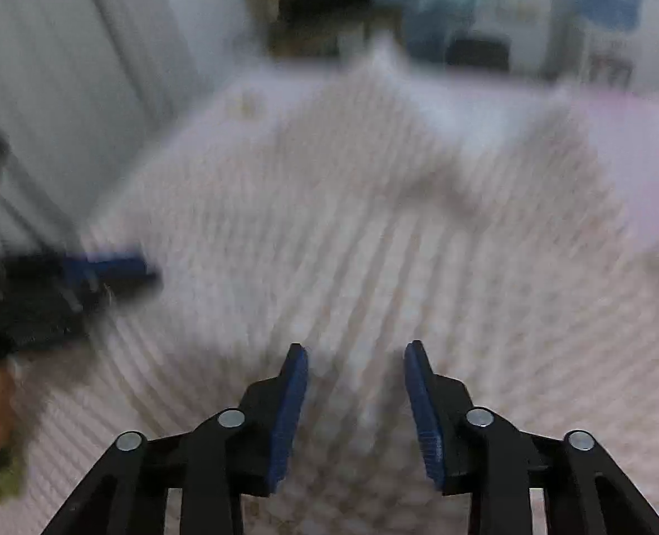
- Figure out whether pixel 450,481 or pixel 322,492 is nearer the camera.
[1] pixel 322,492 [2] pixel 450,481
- [2] pixel 450,481
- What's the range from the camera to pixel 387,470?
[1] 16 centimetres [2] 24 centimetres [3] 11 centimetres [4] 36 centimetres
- [3] 11 centimetres
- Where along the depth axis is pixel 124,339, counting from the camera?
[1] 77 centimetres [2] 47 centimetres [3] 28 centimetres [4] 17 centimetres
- [4] 17 centimetres
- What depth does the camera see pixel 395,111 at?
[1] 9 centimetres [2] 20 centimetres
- [2] 20 centimetres
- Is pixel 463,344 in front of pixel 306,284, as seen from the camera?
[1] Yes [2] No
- [1] Yes
